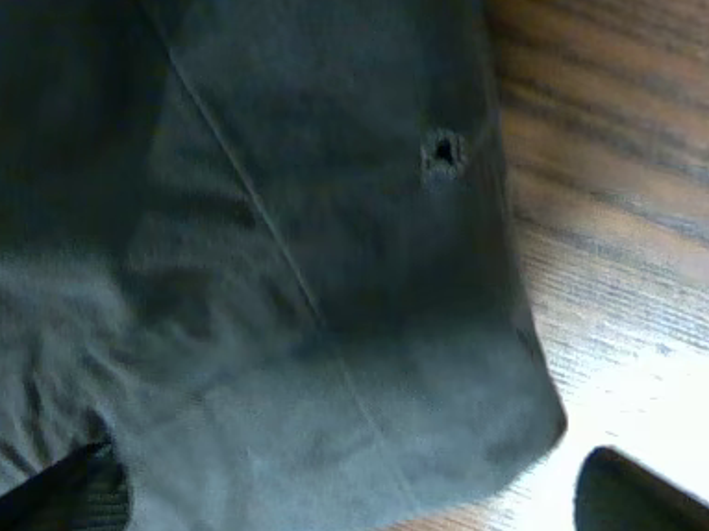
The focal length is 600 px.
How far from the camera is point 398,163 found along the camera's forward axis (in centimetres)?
9.0

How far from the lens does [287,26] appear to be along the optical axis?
9.0 cm

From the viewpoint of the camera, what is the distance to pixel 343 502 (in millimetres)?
103

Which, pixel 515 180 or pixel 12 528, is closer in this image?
pixel 12 528

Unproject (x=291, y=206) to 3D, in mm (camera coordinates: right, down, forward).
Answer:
(-10, -9, 93)

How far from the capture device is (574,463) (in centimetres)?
13.3

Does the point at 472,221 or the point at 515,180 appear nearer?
the point at 472,221

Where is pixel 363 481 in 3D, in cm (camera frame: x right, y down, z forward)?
(0.2, 3.6, 10.0)

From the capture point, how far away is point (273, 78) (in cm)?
9.2

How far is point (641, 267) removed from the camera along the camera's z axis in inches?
4.54

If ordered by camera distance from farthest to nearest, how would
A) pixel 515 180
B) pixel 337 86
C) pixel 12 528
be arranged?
pixel 515 180 → pixel 337 86 → pixel 12 528

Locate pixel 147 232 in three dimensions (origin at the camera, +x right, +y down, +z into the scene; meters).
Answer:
(-0.034, -0.005, 0.097)

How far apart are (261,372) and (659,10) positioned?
3.52 inches

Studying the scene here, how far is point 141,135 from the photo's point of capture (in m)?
0.098

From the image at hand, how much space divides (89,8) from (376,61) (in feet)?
0.158

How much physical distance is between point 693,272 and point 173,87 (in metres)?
0.100

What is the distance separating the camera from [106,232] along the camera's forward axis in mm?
98

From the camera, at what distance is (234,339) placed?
0.319 ft

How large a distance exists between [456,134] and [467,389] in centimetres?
3.9

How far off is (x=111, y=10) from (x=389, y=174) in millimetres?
53

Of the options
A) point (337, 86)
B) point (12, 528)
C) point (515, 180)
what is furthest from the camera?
point (515, 180)

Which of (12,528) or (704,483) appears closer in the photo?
(12,528)

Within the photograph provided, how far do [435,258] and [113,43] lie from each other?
6.3 centimetres
